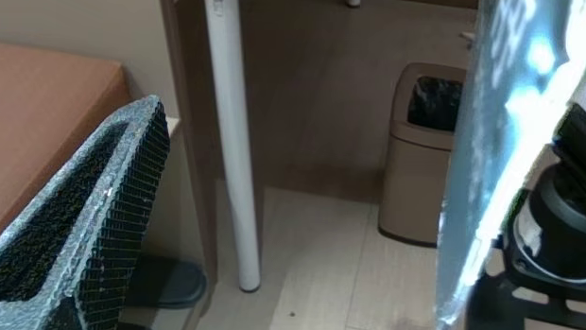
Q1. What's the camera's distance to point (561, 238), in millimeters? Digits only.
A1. 484

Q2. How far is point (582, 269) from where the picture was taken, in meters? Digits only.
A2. 0.493

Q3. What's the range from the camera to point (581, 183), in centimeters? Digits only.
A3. 45.5

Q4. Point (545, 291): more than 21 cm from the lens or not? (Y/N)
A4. Y

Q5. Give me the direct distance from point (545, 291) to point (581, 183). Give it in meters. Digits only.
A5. 0.106

